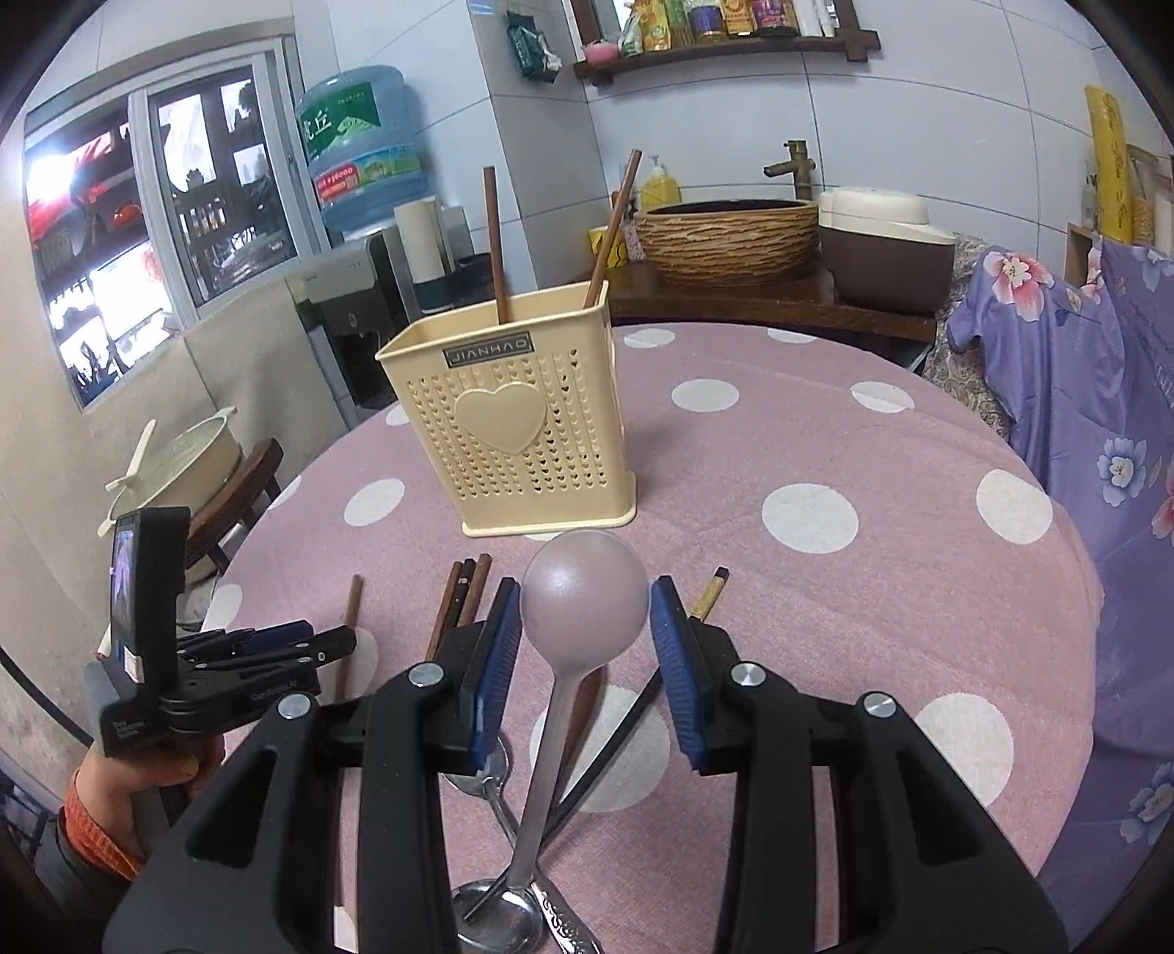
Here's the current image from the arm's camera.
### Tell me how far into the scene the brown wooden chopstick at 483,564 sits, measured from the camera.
I'd estimate 306 mm.

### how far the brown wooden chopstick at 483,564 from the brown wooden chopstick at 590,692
Straight line: 129 mm.

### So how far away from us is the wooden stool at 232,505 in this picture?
I'd say 472 mm.

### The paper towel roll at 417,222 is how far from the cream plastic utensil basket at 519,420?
My estimate is 689 mm.

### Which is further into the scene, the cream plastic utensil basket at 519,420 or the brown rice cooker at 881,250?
The brown rice cooker lies farther out.

